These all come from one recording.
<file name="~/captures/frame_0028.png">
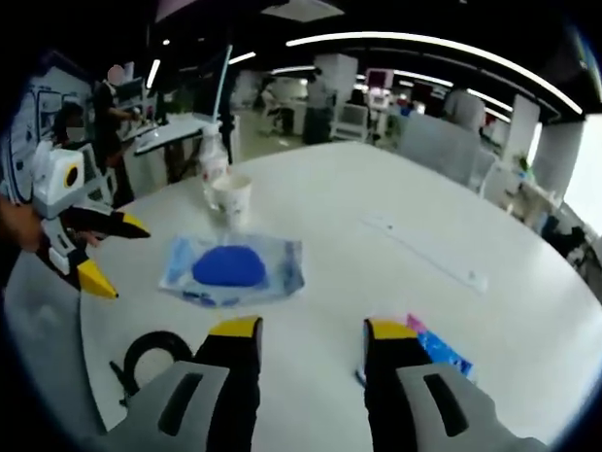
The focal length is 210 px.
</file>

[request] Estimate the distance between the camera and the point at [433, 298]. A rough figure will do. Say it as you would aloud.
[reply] twenty-five centimetres
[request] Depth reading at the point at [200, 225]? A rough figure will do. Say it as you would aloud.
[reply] thirty-seven centimetres
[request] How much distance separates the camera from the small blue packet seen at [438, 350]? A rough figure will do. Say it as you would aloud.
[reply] seventeen centimetres
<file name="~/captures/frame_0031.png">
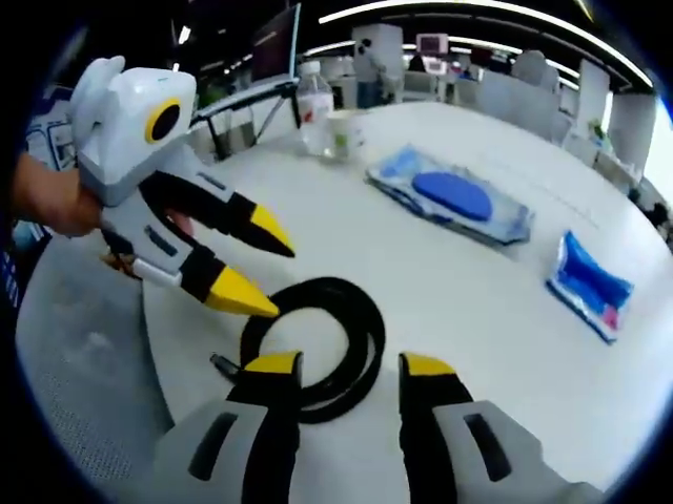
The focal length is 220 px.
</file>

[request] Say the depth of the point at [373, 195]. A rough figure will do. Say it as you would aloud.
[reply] twenty-seven centimetres
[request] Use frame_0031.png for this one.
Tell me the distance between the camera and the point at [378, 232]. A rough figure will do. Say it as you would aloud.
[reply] twenty-two centimetres
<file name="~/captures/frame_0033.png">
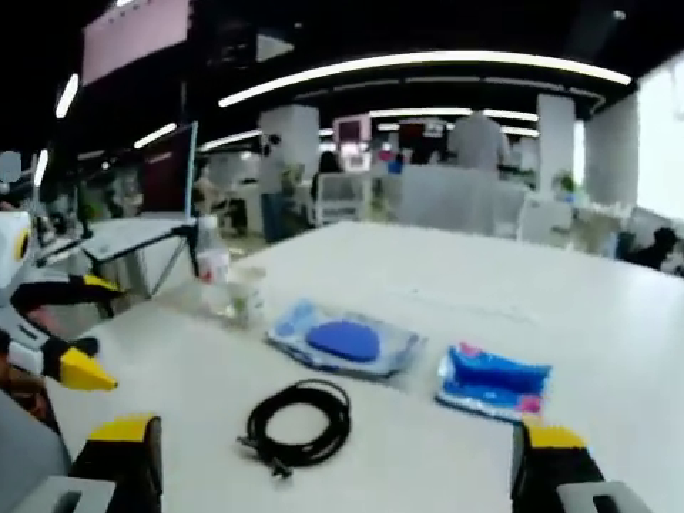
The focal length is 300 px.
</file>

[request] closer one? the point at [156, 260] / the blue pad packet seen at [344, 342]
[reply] the blue pad packet seen at [344, 342]
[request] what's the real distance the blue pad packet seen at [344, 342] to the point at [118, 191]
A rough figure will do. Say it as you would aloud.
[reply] five hundred sixty-two centimetres
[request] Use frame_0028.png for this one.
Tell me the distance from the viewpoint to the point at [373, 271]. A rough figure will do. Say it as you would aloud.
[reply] thirty centimetres
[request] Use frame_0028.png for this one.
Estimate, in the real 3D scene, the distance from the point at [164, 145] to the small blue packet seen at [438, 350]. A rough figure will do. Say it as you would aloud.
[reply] seventy-one centimetres
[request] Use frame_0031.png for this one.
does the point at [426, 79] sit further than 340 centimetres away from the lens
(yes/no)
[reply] no
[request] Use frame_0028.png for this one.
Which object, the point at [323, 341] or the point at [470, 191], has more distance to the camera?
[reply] the point at [470, 191]
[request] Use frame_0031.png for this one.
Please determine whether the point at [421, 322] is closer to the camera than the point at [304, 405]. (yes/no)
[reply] no
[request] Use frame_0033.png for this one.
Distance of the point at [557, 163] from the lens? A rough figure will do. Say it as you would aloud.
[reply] four hundred twenty-one centimetres
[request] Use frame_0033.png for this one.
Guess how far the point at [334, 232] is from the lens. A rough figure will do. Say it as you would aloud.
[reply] one hundred eight centimetres
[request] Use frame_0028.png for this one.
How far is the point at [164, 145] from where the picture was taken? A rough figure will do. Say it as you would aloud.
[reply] forty-four centimetres
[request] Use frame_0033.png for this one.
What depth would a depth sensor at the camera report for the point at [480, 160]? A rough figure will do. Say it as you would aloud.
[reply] two hundred thirty-six centimetres
